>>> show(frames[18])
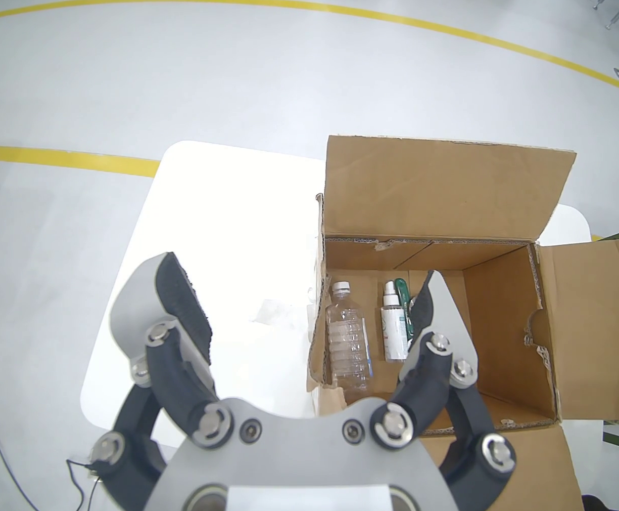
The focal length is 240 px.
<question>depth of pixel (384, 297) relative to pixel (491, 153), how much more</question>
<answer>Approx. 7.1 inches.</answer>
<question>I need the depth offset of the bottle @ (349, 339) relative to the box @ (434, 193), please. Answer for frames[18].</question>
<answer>Approx. 3.8 inches.</answer>
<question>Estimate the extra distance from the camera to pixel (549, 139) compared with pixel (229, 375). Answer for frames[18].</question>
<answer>Approx. 37.1 inches.</answer>
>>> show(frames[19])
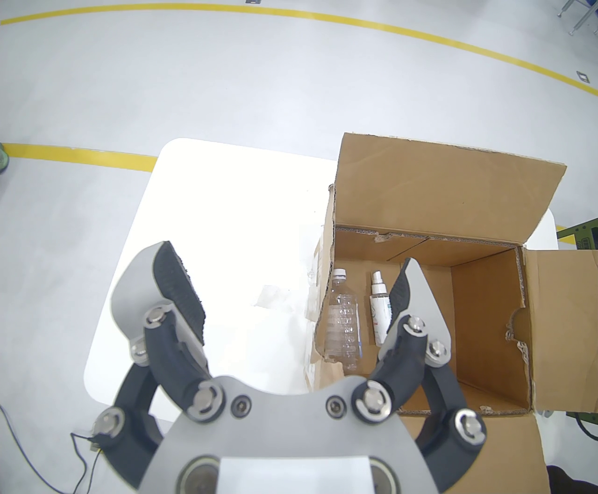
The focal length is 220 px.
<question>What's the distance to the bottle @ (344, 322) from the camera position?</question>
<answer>Approx. 15.7 inches.</answer>
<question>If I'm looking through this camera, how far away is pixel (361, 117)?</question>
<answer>Approx. 51.5 inches.</answer>
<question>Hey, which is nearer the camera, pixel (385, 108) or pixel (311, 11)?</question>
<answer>Pixel (385, 108).</answer>
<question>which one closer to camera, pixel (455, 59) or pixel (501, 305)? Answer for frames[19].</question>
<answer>Pixel (501, 305).</answer>
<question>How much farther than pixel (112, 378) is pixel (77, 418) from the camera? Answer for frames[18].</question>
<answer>Approx. 18.8 inches.</answer>
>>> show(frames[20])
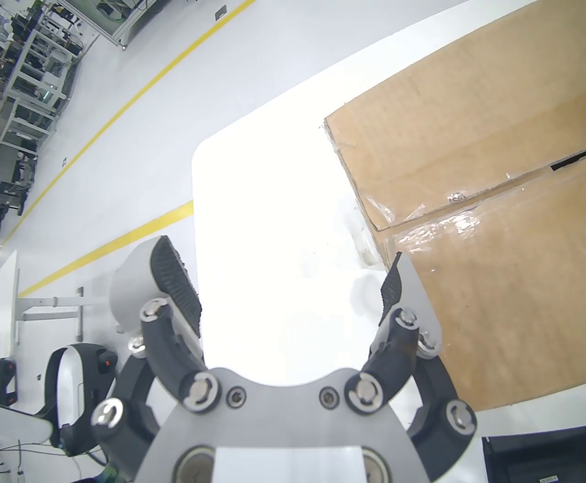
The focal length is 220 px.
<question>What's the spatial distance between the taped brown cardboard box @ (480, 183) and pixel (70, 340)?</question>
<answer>Approx. 115.2 inches.</answer>
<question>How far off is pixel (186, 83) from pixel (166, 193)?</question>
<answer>Approx. 35.6 inches.</answer>
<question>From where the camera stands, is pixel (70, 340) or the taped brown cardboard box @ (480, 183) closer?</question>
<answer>The taped brown cardboard box @ (480, 183).</answer>
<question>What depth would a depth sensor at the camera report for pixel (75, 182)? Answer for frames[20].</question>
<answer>Approx. 93.8 inches.</answer>
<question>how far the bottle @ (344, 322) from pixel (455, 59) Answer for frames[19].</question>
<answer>Approx. 83.9 inches.</answer>
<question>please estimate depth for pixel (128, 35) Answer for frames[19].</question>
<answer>Approx. 57.4 inches.</answer>
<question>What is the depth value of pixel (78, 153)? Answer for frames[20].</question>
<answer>Approx. 98.4 inches.</answer>
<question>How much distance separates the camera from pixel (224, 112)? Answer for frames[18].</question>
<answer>Approx. 51.2 inches.</answer>
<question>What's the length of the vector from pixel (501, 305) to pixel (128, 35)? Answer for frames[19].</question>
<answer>Approx. 98.6 inches.</answer>
